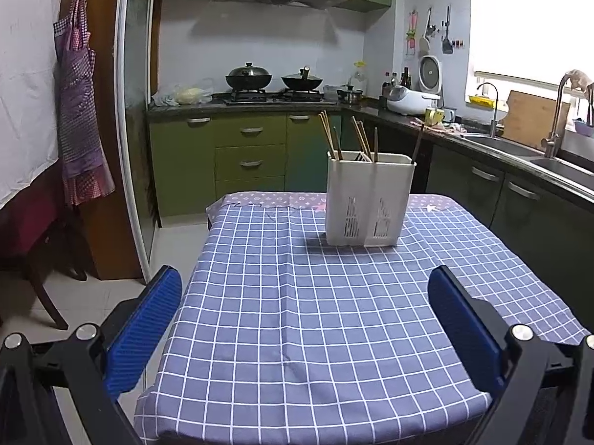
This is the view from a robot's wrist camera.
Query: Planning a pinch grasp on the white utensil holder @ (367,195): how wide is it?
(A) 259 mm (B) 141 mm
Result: (B) 141 mm
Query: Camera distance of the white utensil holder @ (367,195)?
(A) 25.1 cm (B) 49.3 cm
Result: (B) 49.3 cm
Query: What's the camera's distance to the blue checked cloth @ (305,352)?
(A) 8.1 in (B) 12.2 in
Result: (B) 12.2 in
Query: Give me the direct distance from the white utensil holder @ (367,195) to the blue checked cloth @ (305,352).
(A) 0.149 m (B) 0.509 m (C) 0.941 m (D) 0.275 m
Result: (D) 0.275 m
